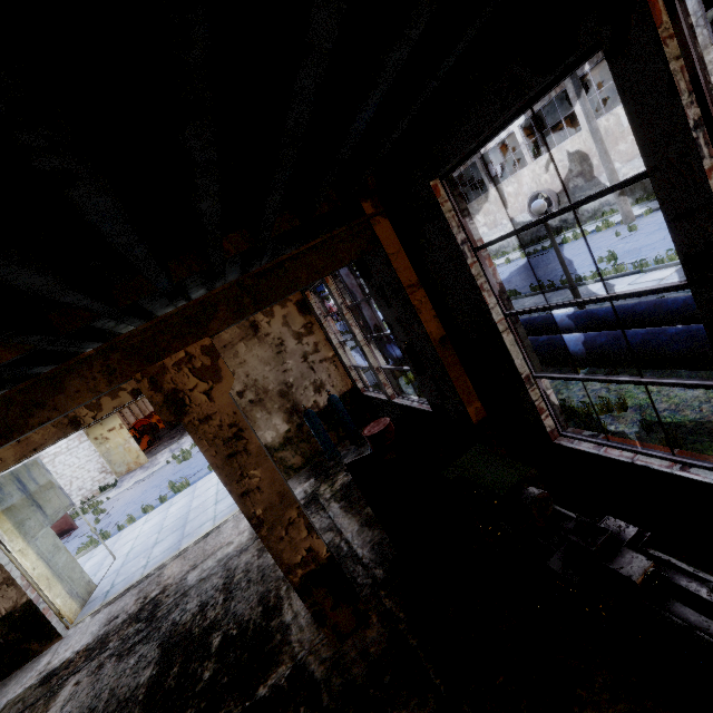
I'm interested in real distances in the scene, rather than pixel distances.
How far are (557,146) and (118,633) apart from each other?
30.6 meters

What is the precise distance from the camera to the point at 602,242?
1698 centimetres

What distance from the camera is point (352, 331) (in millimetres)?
7934

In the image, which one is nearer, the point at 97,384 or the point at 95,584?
the point at 97,384

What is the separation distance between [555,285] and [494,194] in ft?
59.3

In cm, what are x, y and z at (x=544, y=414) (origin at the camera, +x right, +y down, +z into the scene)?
(214, 67, 405)

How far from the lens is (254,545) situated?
7.50 m

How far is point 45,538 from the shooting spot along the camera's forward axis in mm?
9023

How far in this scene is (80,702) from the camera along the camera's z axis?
5762 mm

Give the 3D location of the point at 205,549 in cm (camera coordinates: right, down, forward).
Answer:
(-358, 459, 846)

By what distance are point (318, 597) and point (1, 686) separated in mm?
8737

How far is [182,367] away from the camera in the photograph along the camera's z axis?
3740 millimetres

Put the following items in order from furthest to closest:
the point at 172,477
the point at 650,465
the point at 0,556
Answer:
the point at 172,477 > the point at 0,556 > the point at 650,465

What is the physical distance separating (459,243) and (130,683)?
26.2 feet

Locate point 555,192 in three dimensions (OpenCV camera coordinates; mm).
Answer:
(13710, -11329, 24578)

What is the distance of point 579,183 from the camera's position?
23.0m

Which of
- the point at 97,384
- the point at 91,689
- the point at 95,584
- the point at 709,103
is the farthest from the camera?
the point at 95,584

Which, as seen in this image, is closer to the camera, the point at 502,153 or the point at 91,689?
the point at 91,689

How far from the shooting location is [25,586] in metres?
7.90

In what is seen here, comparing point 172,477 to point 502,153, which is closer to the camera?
point 172,477

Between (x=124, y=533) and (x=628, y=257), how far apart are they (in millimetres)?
21063

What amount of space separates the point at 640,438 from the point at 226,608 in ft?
23.0

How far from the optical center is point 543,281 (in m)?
15.9
